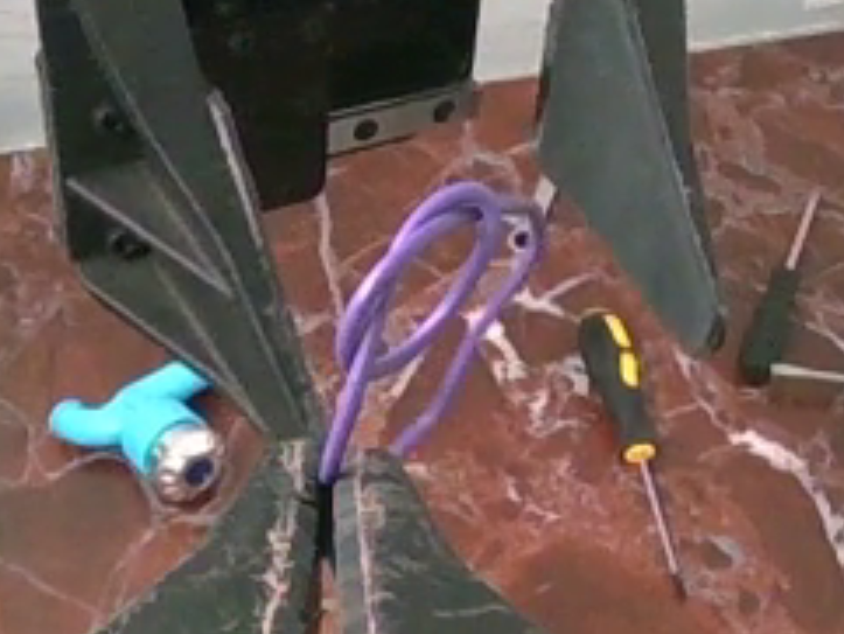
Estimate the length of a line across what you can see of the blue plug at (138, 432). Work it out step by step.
Physical span: about 6.0 cm
Opposite edges: (123, 387), (162, 500)
Span in pixels = sqrt((162 - 123)^2 + (500 - 387)^2) = 120 px
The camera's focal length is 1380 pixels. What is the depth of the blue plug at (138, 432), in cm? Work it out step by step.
Distance = focal length * physical span / span in pixels = 1380 * 6.0 / 120 = 69.0 cm
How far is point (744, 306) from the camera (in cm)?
72.3
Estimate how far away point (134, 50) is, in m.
0.236
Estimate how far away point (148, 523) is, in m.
0.648
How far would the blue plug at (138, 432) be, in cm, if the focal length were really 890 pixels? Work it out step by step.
Distance = focal length * physical span / span in pixels = 890 * 6.0 / 120 = 44.5 cm
